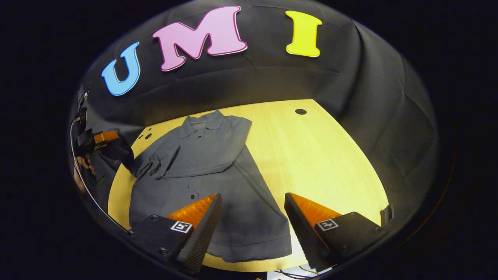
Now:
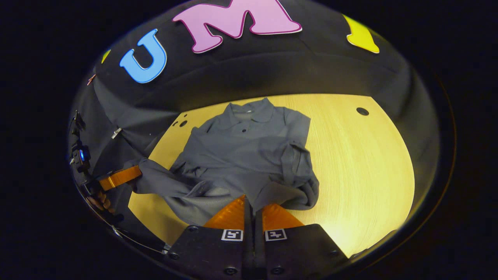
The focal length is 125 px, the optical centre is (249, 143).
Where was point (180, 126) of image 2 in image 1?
[145, 138]
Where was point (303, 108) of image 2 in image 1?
[247, 114]
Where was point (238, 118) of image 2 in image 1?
[195, 127]
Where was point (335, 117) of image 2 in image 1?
[275, 119]
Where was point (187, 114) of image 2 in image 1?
[151, 128]
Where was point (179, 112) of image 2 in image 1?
[144, 126]
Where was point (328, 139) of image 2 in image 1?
[267, 135]
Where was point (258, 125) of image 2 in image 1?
[210, 131]
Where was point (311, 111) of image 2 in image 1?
[254, 115]
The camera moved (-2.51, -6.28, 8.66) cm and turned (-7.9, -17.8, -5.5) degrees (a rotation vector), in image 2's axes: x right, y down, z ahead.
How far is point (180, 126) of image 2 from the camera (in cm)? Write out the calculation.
In image 1: (145, 138)
Lens distortion: too large to triangulate
Depth by eye ≈ 62.5 cm
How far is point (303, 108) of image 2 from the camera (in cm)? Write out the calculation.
In image 1: (247, 114)
Lens distortion: too large to triangulate
Depth by eye ≈ 42.1 cm
